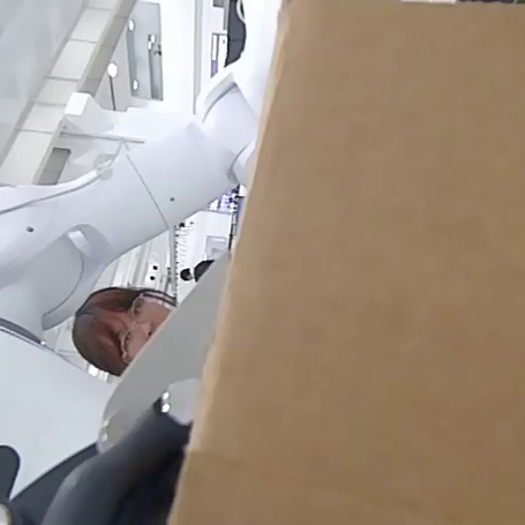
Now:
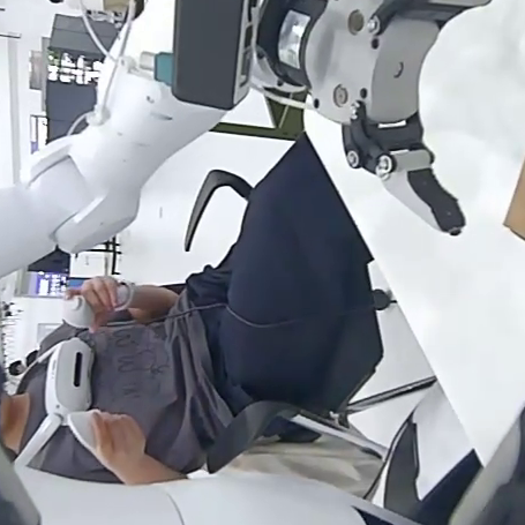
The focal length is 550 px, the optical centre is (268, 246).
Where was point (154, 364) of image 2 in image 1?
hidden
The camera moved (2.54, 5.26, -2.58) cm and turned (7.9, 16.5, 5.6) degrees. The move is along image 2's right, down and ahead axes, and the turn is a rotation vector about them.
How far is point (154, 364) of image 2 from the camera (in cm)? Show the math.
In image 1: hidden, so can't triangulate
Estimated depth: about 102.3 cm
